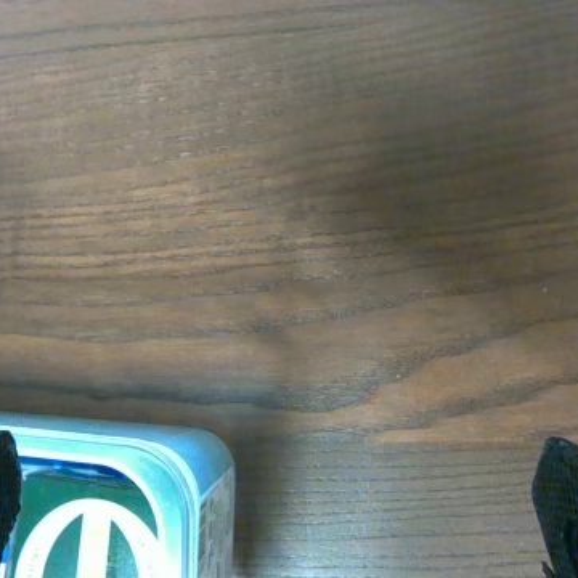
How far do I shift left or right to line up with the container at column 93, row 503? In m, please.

Left by 0.062 meters.

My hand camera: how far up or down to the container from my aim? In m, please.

Down by 0.068 meters.

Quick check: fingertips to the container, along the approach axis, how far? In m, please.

0.057 meters.

